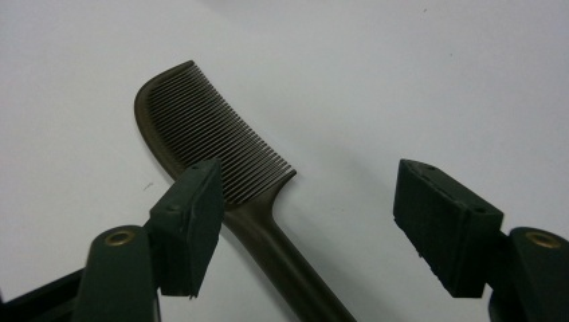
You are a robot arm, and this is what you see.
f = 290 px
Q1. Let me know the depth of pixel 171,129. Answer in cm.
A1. It's roughly 16.8 centimetres from the lens.

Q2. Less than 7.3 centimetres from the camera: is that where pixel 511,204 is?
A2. no

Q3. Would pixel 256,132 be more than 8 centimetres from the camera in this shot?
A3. yes

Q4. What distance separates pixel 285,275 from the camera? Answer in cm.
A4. I'd estimate 13.4 centimetres.

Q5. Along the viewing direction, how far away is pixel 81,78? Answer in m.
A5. It's 0.184 metres away.

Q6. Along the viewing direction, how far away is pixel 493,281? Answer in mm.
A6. The camera is 67 millimetres from pixel 493,281.

